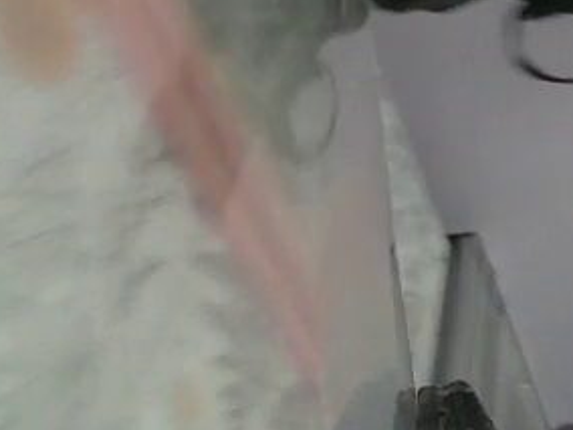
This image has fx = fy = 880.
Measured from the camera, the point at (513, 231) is 0.702 m away.
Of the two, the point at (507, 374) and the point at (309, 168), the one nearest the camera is the point at (309, 168).
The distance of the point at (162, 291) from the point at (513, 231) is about 0.461 m.
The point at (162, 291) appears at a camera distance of 0.300 m.
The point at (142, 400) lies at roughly 0.280 m from the camera.
